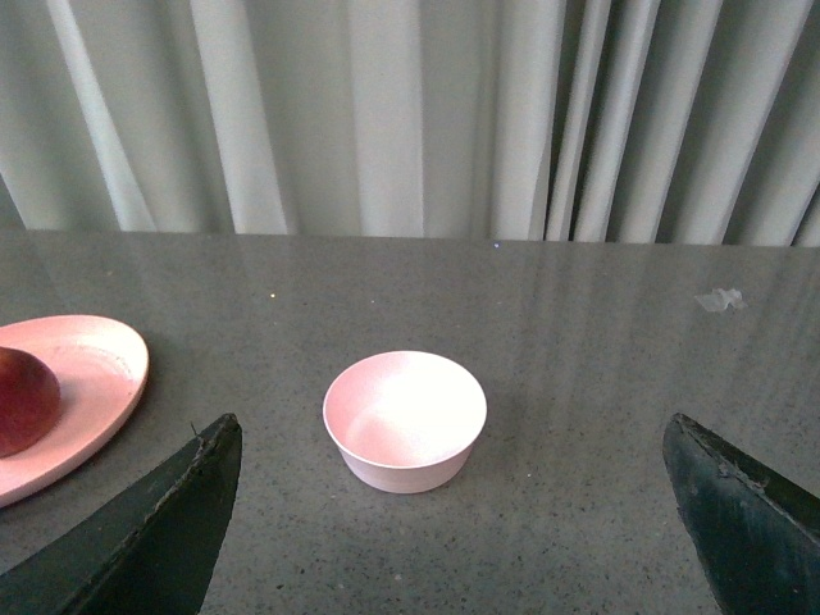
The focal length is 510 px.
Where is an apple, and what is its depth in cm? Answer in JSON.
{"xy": [26, 401], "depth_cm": 39.0}
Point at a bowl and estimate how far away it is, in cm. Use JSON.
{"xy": [406, 420], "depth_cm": 43.2}
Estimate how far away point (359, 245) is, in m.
0.732
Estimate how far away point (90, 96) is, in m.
0.640
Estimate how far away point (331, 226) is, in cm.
76.4
